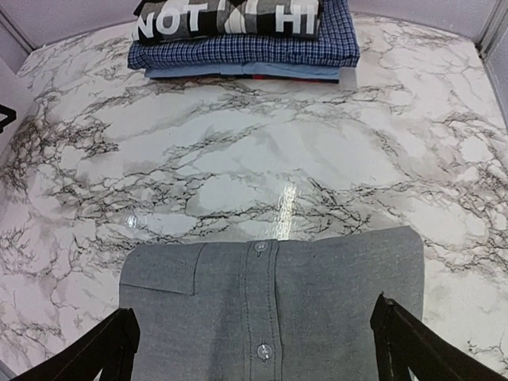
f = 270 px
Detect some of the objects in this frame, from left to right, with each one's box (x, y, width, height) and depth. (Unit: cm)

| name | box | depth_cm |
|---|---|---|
| gray button-up shirt | [120, 228, 304, 153] | 19.7 |
| blue checkered folded shirt | [128, 0, 232, 70] | 27.3 |
| black folded printed shirt | [133, 0, 189, 44] | 28.5 |
| light blue folded shirt | [145, 63, 195, 18] | 30.8 |

